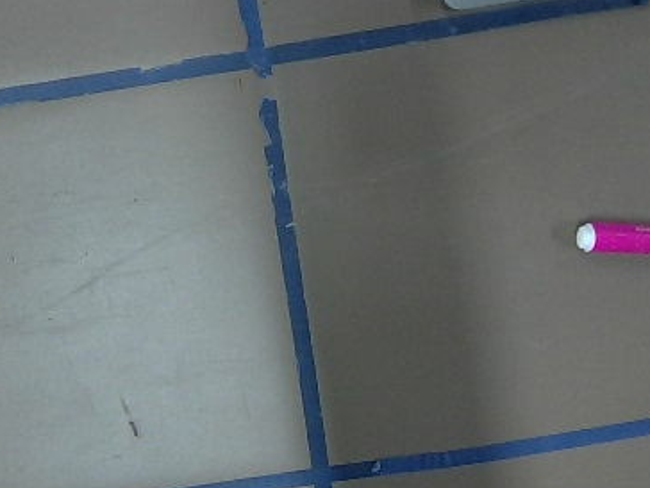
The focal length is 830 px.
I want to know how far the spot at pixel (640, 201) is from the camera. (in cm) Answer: The spot at pixel (640, 201) sits about 46.7 cm away.
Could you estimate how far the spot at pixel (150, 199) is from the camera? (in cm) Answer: It's roughly 44.5 cm from the lens.
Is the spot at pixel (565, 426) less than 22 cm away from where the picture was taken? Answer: No.
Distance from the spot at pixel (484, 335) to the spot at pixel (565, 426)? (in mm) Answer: About 73 mm.
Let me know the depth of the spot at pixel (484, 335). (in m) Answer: That's 0.475 m.
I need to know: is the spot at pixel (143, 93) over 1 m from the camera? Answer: No.
